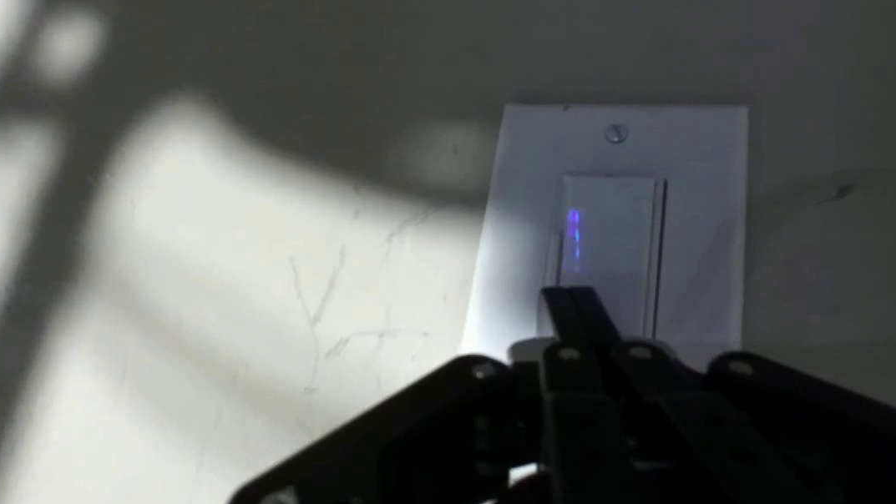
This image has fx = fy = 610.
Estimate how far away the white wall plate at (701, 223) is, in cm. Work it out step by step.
Physical size ≈ 8.1 cm
Opposite edges: (483, 227), (745, 238)
Size in pixels = √((745 - 483)² + (238 - 227)²) = 262 px
Distance = focal length × physical size / size in pixels = 610 × 8.1 / 262 = 18.9 cm
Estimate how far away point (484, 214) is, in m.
0.21
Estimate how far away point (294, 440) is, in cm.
19.7
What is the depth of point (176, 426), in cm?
21.0
